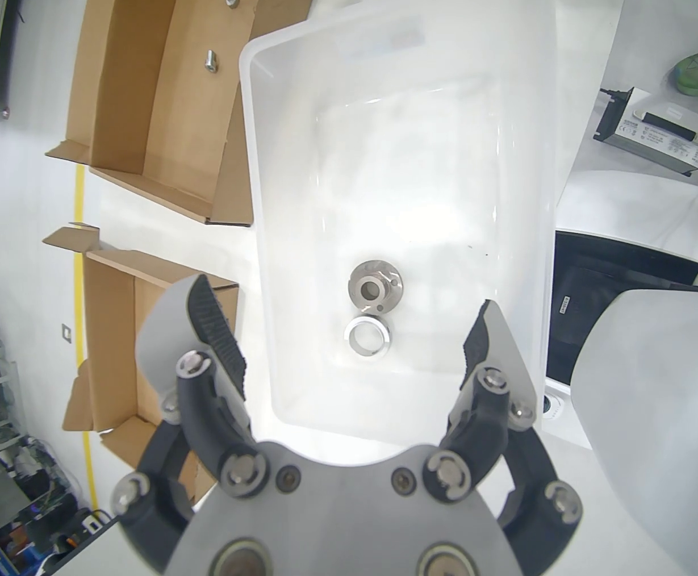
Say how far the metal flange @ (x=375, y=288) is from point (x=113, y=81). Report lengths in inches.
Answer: roughly 15.6 inches
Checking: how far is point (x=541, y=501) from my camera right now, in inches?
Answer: roughly 2.4 inches
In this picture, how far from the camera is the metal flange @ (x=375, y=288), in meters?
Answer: roughly 0.263 meters
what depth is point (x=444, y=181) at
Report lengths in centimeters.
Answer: roughly 24.5 centimeters
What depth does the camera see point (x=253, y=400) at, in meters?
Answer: roughly 0.367 meters
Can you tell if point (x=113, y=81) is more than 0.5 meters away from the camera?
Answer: no
